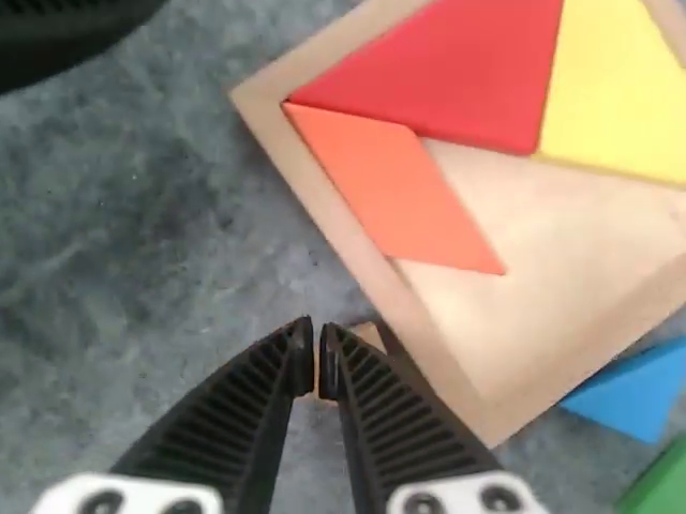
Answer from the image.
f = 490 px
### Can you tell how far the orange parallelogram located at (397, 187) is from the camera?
133 millimetres.

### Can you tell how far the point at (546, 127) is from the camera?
137 millimetres.

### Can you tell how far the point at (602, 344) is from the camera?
141 millimetres.

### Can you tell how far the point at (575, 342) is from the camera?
140 millimetres.

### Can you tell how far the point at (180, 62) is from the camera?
131 millimetres.

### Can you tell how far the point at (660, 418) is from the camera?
141 millimetres.

